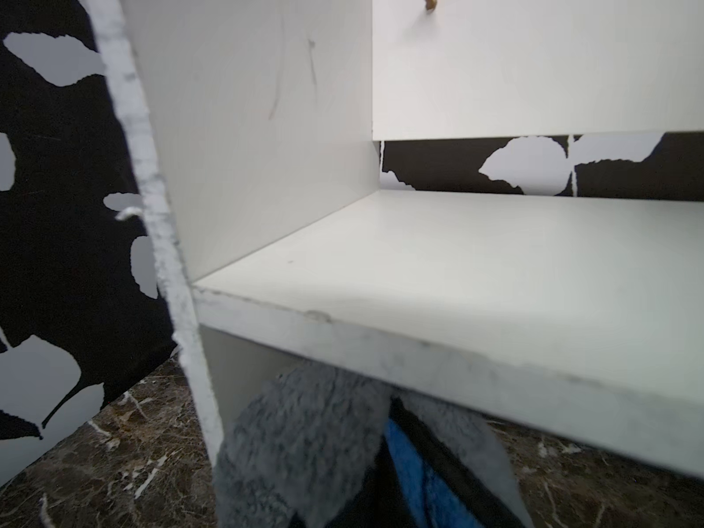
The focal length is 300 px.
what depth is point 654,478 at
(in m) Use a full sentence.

The range from the camera to point 654,478 is 0.274 metres.

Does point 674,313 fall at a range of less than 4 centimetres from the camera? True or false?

False

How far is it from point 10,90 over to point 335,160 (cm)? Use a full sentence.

The vector from point 10,90 to point 335,160 has a length of 38.7 centimetres.

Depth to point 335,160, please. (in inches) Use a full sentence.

Point 335,160 sits 5.3 inches from the camera.

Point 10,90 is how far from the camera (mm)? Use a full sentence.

From the viewpoint of this photo, point 10,90 is 291 millimetres away.

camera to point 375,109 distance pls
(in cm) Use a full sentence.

From the viewpoint of this photo, point 375,109 is 16.5 centimetres away.

